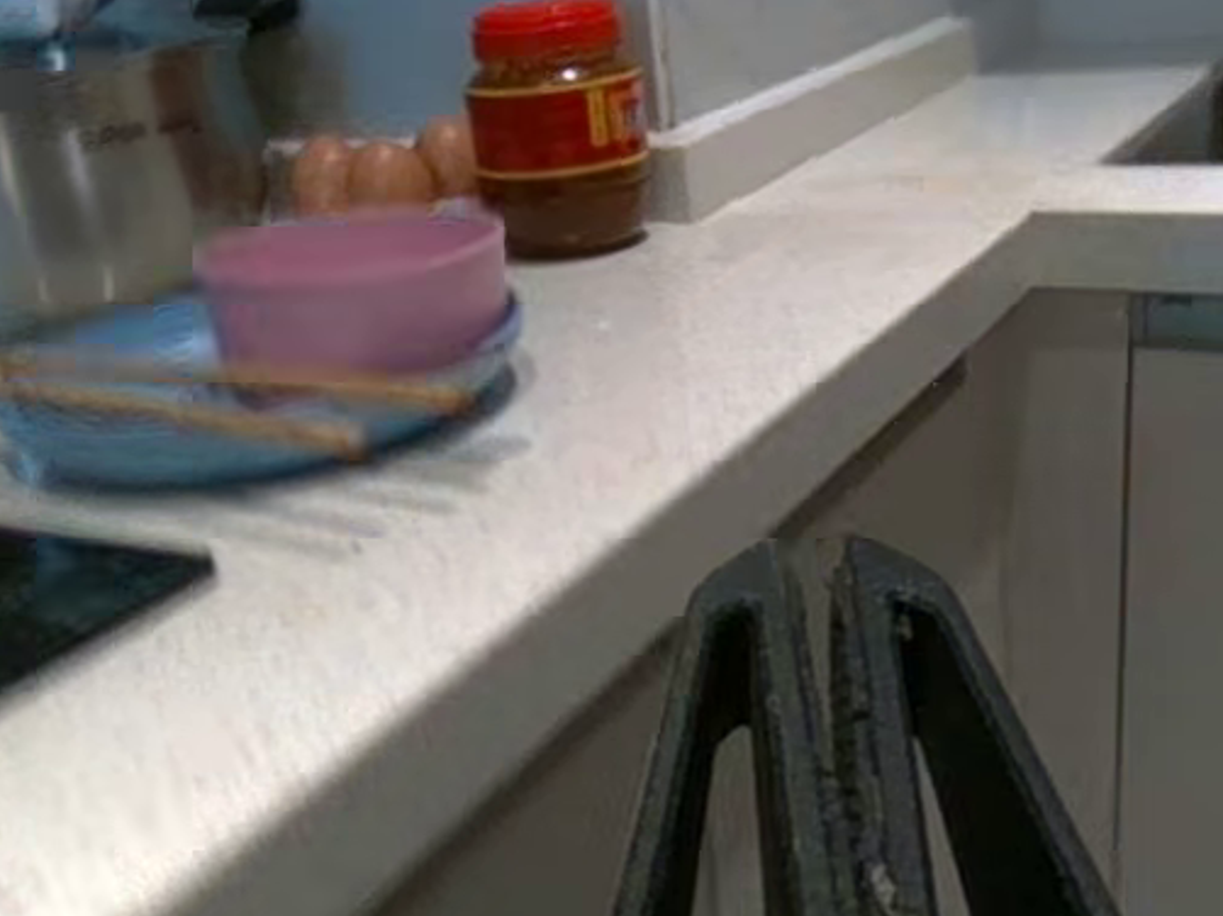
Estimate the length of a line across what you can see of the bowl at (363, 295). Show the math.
Actual size ≈ 10.9 cm
Opposite edges: (207, 304), (509, 288)
Size in the image = √((509 - 207)² + (304 - 288)²) = 302 px
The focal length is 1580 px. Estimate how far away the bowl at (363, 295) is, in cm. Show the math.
Depth = focal length · actual size / size in the image = 1580 · 10.9 / 302 = 57.0 cm
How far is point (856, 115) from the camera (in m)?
0.97
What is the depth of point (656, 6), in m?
0.80
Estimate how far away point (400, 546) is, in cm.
46.7
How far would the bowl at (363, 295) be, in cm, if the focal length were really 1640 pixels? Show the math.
Depth = focal length · actual size / size in the image = 1640 · 10.9 / 302 = 59.2 cm
